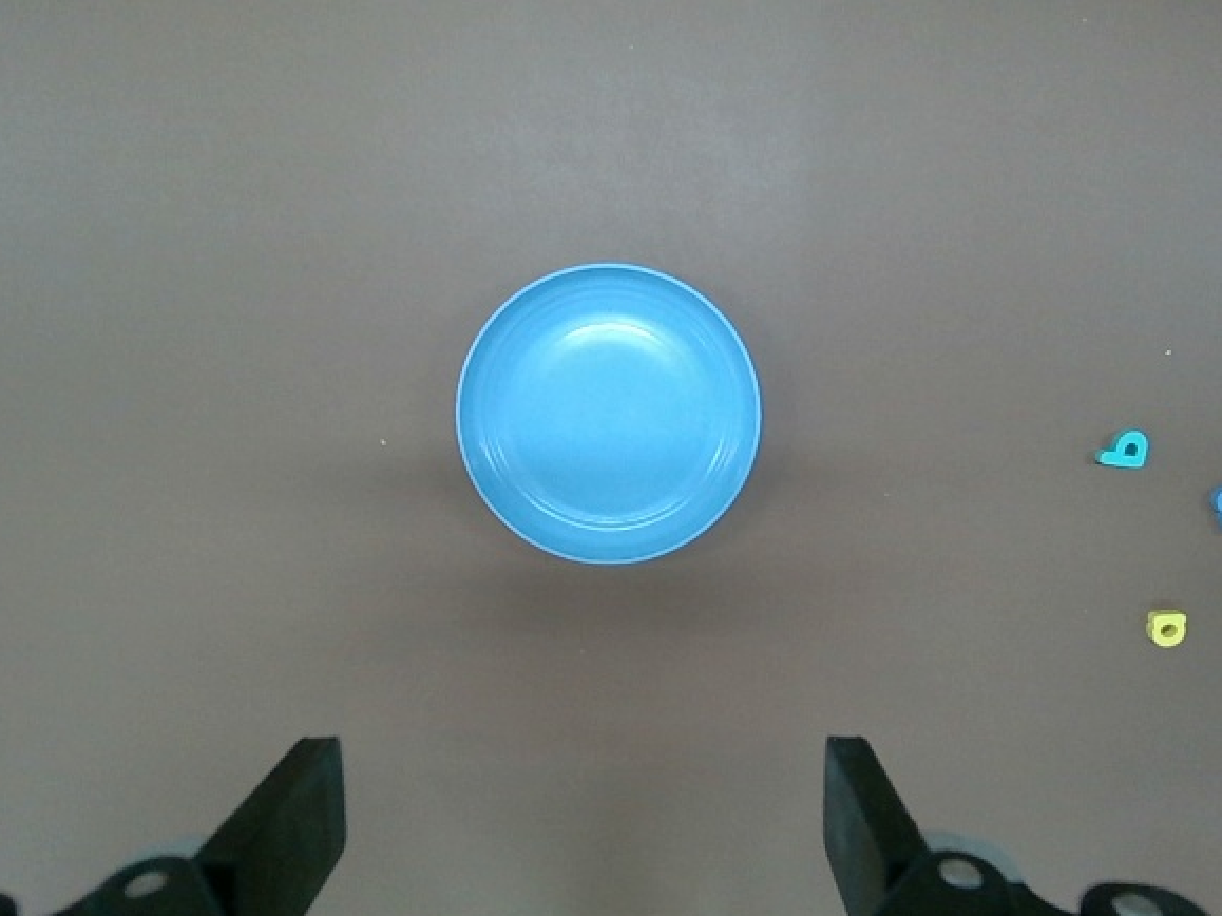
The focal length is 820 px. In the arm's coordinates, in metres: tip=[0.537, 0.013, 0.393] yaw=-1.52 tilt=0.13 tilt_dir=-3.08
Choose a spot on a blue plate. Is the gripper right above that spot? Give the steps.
Blue plate: at (611, 404)
Going straight down, the gripper lands at: (620, 412)
Gap right in the picture ≈ -0.006 m
Gap up in the picture ≈ 0.005 m
Picture right, in the arm's axes = (cos(yaw), sin(yaw)) = (cos(-1.52), sin(-1.52)) = (0.051, -0.999)
Picture up, in the arm's axes = (-sin(yaw), cos(yaw)) = (0.999, 0.051)
Move = gap right × picture right + gap up × picture up = -0.006 × (0.051, -0.999) + 0.005 × (0.999, 0.051) = (0.005, 0.006) m
Goal = tip + move = (0.537, 0.013) + (0.005, 0.006) = (0.542, 0.019) m
Length of the move = √(0.005² + 0.006²) = 0.008 m
Lined up (within 0.02 m)? 0.008 < 0.02, so yes
